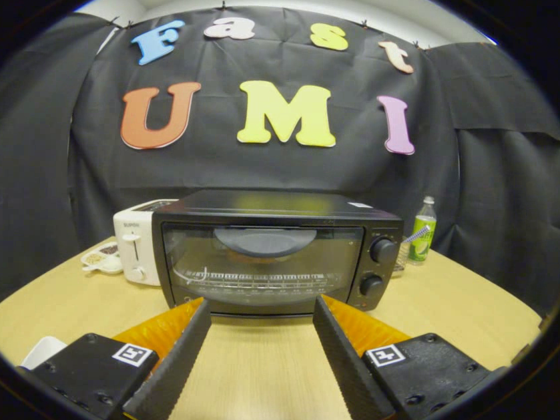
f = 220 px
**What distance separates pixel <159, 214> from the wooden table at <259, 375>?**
250 millimeters

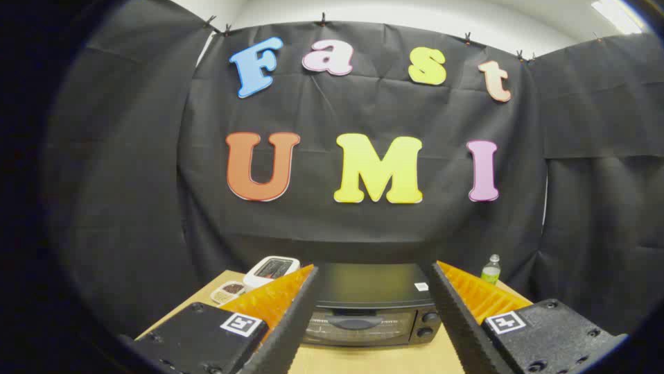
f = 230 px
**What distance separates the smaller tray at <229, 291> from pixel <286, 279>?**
672 millimeters

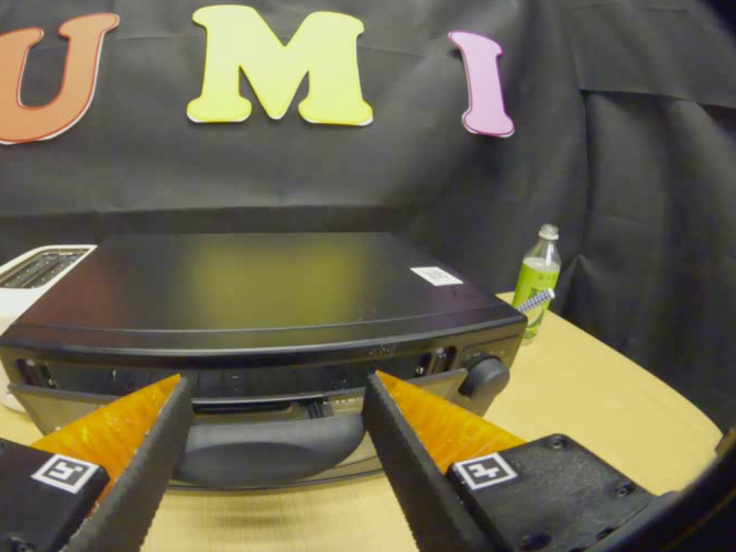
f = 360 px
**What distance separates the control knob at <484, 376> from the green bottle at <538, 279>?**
307 millimeters

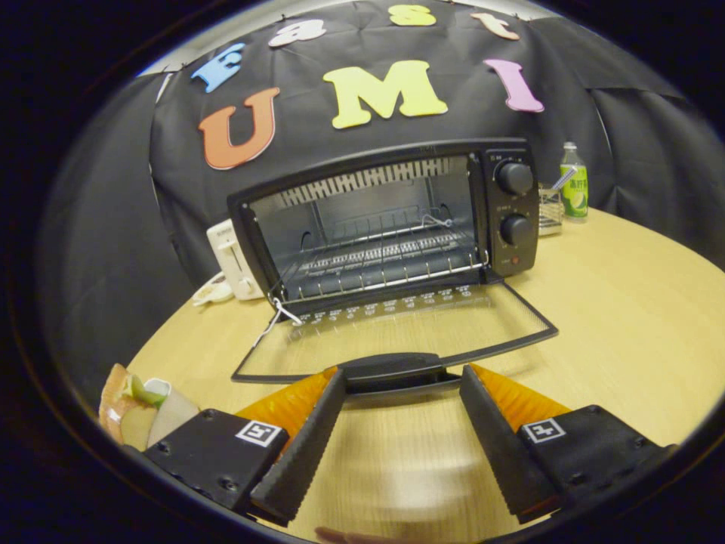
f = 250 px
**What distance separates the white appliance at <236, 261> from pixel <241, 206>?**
166 millimeters

